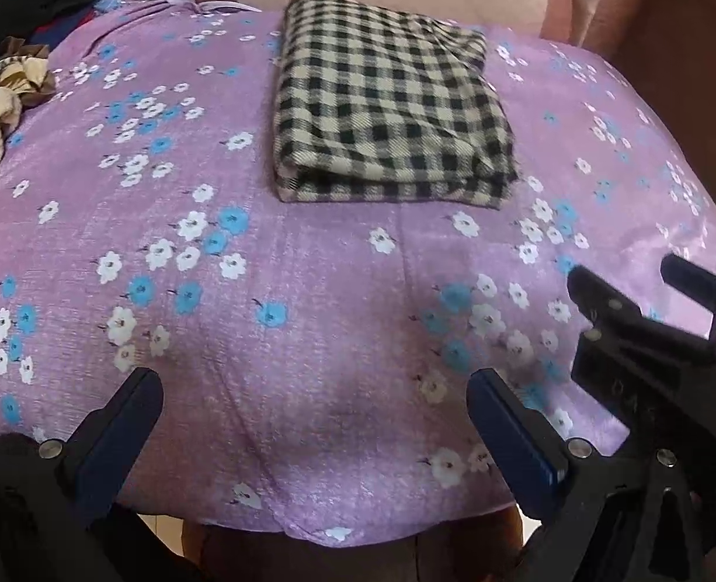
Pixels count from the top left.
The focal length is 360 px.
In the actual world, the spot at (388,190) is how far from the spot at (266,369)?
Estimated: 16.7 centimetres.
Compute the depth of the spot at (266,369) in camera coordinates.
The camera is 21.6 centimetres from the spot at (266,369).
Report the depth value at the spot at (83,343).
It's roughly 20.1 centimetres from the lens.
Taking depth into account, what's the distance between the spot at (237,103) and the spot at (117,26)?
Close to 37.4 centimetres.
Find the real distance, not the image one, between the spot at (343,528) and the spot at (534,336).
My estimate is 18.8 centimetres.
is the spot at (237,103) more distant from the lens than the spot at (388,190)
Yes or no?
yes
